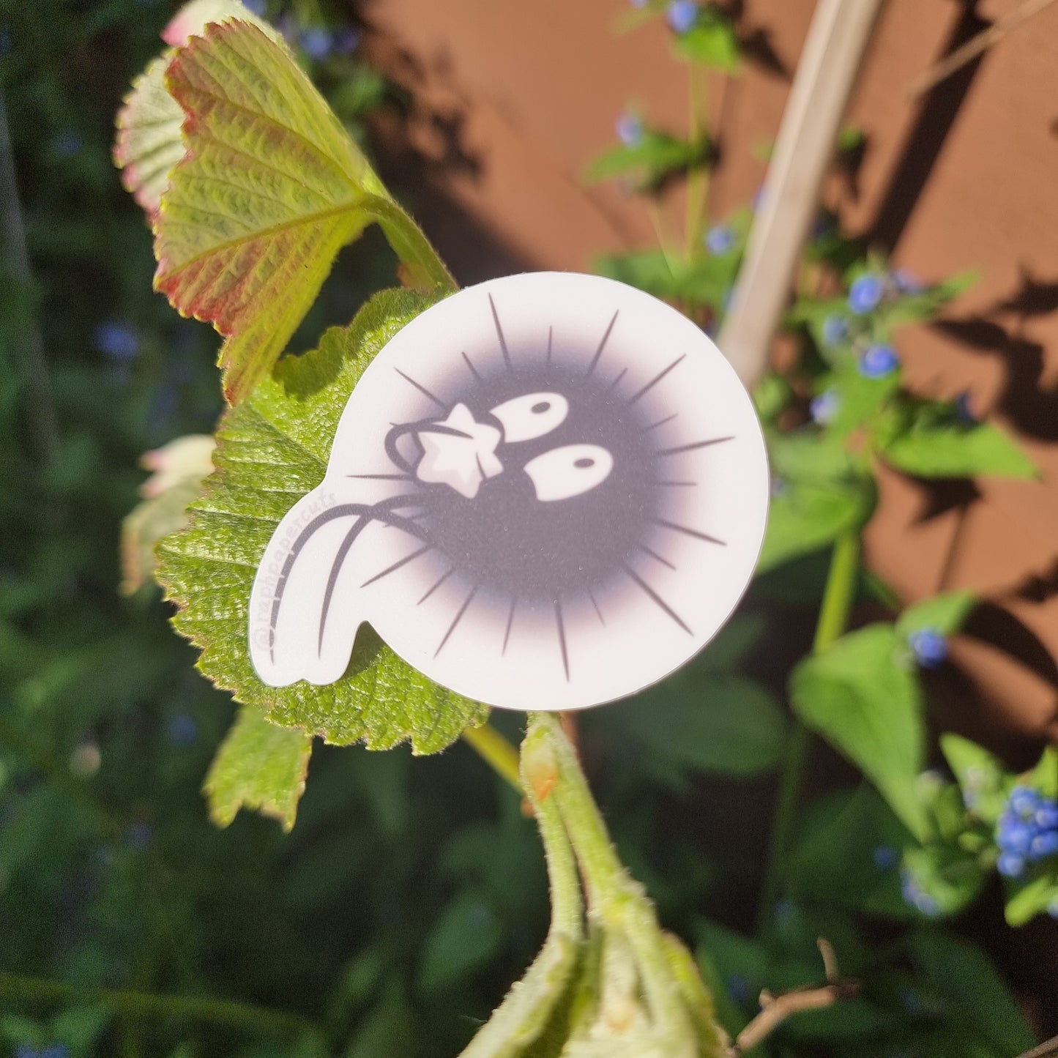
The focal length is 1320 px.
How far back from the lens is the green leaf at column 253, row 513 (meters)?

0.125 m.

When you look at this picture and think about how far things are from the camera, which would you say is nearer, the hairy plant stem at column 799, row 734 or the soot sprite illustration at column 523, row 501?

The soot sprite illustration.

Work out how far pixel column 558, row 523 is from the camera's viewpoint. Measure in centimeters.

11.8 cm.

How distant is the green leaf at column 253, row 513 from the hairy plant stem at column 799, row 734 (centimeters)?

15.4 cm.

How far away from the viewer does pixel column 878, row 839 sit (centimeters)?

22.3 cm.

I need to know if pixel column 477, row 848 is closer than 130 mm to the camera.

No.

